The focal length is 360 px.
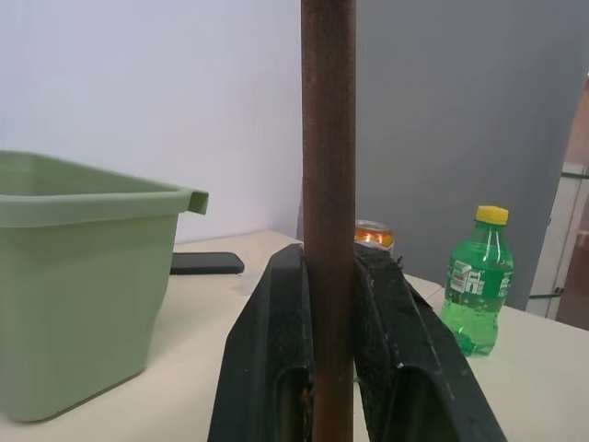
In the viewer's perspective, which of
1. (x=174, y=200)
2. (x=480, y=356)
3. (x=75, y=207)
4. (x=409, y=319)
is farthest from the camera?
(x=480, y=356)

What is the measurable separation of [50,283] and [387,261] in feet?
0.68

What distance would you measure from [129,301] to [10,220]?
105mm

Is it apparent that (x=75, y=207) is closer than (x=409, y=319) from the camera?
No

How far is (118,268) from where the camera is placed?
0.802 ft

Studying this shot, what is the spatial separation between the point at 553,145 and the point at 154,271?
0.94 metres

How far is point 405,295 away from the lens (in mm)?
72

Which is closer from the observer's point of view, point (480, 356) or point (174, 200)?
point (174, 200)

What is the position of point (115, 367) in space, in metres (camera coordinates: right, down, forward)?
(-0.136, 0.109, 0.270)

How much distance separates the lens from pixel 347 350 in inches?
3.25

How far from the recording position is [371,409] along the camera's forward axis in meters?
0.07

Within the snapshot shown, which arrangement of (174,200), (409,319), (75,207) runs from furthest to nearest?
(174,200)
(75,207)
(409,319)

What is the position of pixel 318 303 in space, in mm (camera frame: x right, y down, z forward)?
(5, 18, 82)

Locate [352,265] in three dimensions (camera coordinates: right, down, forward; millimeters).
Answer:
(13, 10, 83)

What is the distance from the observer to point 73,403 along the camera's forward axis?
0.25 metres

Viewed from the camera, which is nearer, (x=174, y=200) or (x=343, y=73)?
(x=343, y=73)

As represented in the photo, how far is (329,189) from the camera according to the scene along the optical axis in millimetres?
78

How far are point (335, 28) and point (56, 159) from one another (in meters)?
0.39

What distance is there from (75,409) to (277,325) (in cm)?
26.0

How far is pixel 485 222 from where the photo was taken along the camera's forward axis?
1.230 feet

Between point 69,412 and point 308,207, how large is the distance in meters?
0.26

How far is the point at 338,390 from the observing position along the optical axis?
84 millimetres

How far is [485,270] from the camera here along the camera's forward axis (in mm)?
364
